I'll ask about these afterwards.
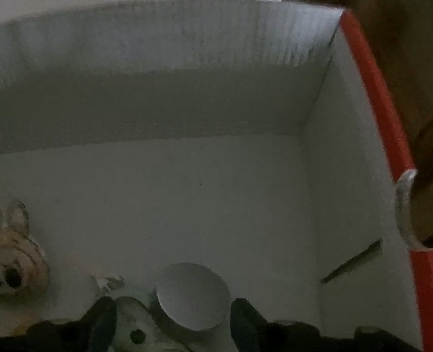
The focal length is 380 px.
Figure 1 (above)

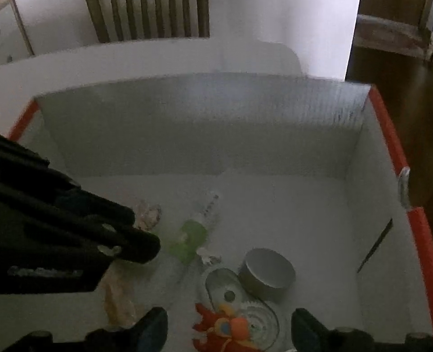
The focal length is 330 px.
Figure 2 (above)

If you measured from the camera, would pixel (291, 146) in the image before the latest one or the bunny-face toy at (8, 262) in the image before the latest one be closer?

bunny-face toy at (8, 262) in the image before the latest one

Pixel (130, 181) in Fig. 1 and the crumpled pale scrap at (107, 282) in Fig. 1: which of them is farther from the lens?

pixel (130, 181) in Fig. 1

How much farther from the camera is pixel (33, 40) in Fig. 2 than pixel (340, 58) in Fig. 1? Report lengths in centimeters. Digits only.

90.4

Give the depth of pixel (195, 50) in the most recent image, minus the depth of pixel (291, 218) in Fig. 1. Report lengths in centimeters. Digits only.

24.5

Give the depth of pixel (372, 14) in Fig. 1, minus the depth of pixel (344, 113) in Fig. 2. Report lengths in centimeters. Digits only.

111.7

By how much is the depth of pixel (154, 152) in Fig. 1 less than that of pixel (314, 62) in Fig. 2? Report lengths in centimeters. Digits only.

86.4

